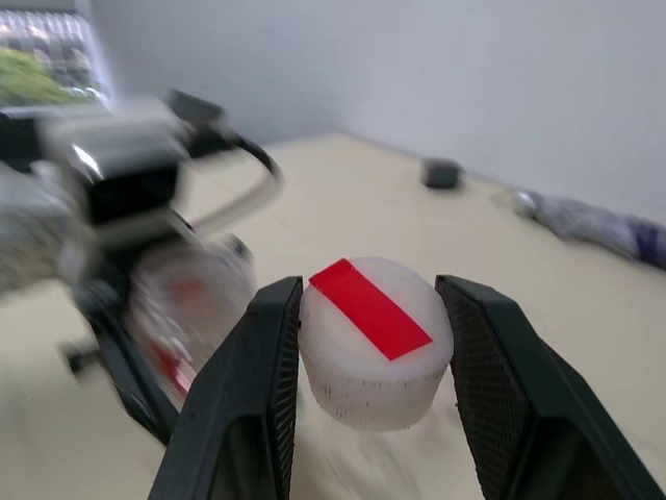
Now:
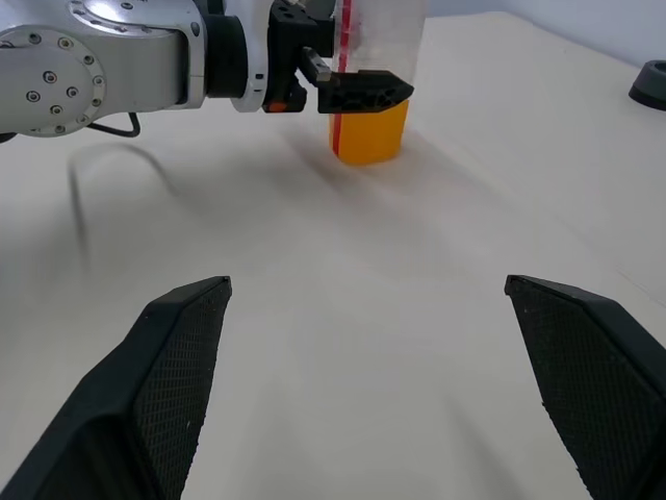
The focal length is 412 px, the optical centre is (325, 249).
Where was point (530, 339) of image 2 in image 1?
on the gripper
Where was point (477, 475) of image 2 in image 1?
[302, 437]
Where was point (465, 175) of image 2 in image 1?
[306, 261]
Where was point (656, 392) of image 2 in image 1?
on the gripper
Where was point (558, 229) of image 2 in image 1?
hidden
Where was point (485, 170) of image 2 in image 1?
[320, 255]
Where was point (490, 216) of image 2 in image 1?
hidden
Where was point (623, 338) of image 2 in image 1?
on the gripper
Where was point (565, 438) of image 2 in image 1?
on the gripper
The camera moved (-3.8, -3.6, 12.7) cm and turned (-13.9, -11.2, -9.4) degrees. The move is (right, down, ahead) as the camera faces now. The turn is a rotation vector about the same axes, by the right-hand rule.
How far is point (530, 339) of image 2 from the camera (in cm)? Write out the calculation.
In image 1: it moves with the camera, so can't triangulate
Depth by eye ~ 9.4 cm
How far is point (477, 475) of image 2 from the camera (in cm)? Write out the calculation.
In image 1: (302, 437)
Lens distortion: small
Corrected for the turn = (302, 437) rotated by (13.9, 11.2, 9.4) degrees = (361, 327)
Parallax in y = 327 - 475 = -148 px
Pixels from centre = 327 - 249 = 78 px
Depth = (focal length * move down - pixels from centre * move ahead) / parallax = (412 * (-3.6) - 78 * 12.7) / (-148) = (-1483.2 - 990.6) / (-148) = -2473.8 / (-148) = 16.7 cm
